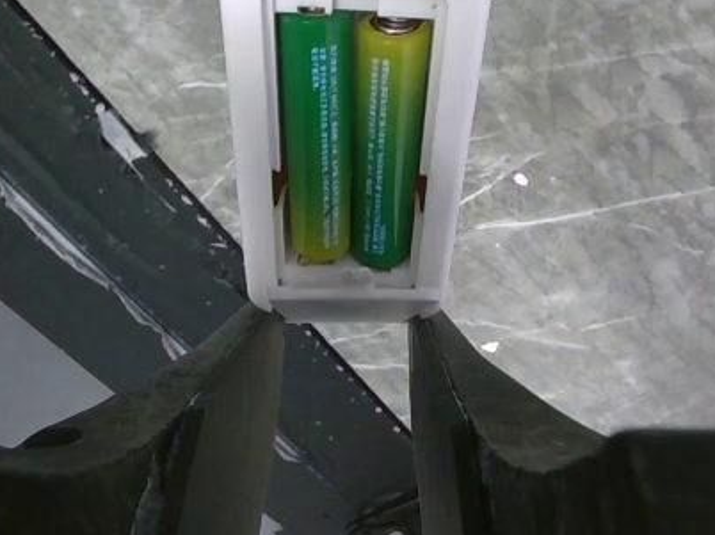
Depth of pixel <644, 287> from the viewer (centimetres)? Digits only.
37.2
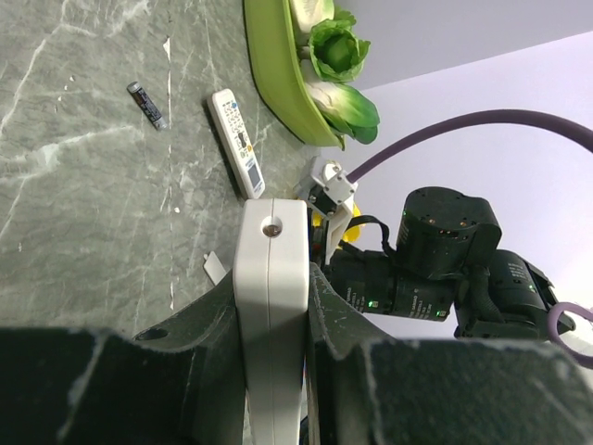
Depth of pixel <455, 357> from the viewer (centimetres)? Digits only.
3.4
